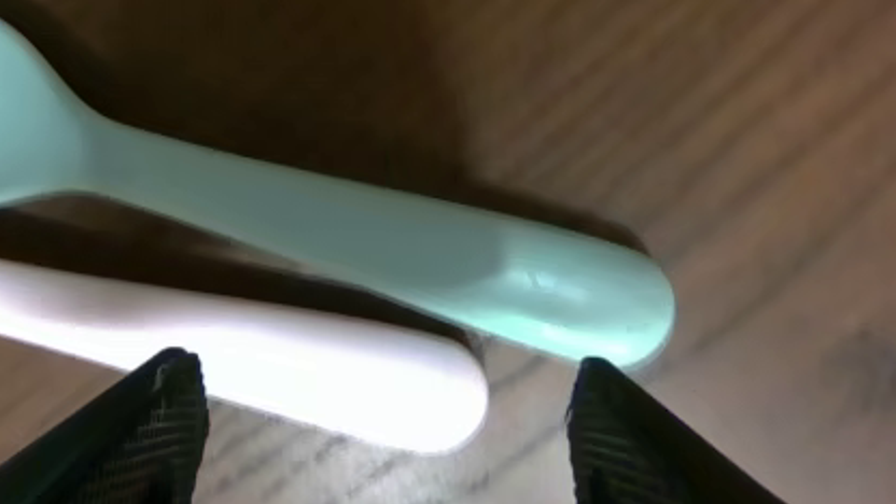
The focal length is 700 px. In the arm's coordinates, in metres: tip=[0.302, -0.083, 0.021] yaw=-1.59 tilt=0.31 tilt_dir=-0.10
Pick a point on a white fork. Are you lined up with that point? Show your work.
White fork: at (373, 382)
Going straight down, the gripper lands at: (374, 325)
Offset right in the picture ≈ -0.001 m
Offset up in the picture ≈ -0.011 m
Picture right, in the arm's axes = (cos(yaw), sin(yaw)) = (cos(-1.59), sin(-1.59)) = (-0.019, -1.000)
Picture up, in the arm's axes = (-sin(yaw), cos(yaw)) = (1.000, -0.019)
Move = offset right * picture right + offset up * picture up = -0.001 * (-0.019, -1.000) + (-0.011) * (1.000, -0.019) = (-0.011, 0.001) m
Goal = tip + move = (0.302, -0.083) + (-0.011, 0.001) = (0.291, -0.082) m
Length of the move = sqrt((-0.011)^2 + 0.001^2) = 0.011 m
Lined up (within 0.02 m)? 0.011 < 0.02, so yes
